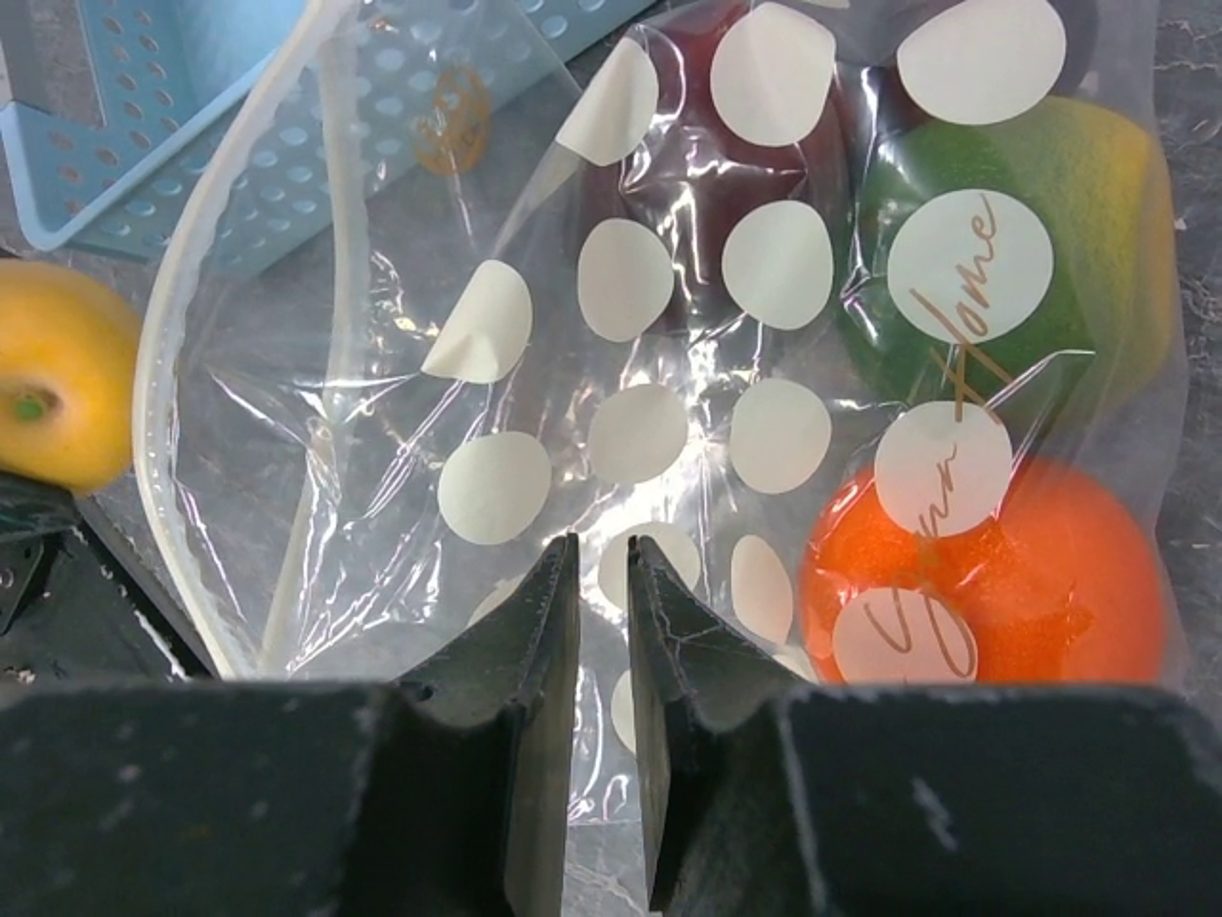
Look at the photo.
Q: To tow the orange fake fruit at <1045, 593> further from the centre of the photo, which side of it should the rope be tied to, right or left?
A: Right.
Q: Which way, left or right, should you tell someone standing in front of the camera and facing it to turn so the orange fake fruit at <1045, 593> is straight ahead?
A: Left.
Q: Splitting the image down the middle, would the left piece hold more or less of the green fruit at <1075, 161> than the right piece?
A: Less.
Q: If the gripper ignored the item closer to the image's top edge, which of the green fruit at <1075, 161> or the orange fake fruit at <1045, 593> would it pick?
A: The orange fake fruit.
